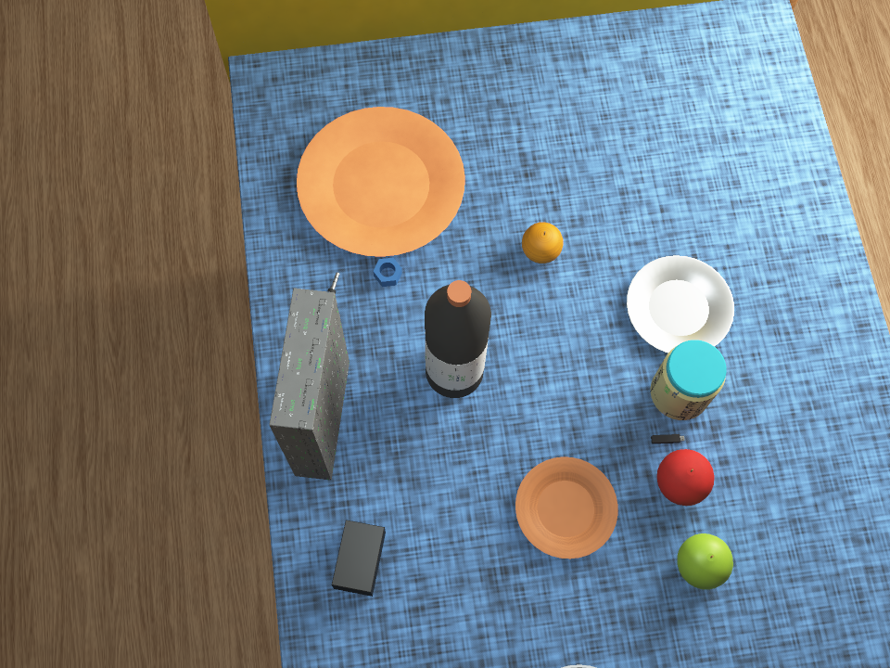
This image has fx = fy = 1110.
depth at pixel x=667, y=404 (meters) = 1.6
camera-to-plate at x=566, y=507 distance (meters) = 1.6
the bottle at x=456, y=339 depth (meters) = 1.4
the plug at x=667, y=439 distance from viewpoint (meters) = 1.6
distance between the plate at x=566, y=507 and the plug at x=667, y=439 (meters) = 0.2
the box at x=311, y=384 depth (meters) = 1.4
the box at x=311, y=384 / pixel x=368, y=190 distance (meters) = 0.5
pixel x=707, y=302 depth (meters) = 1.7
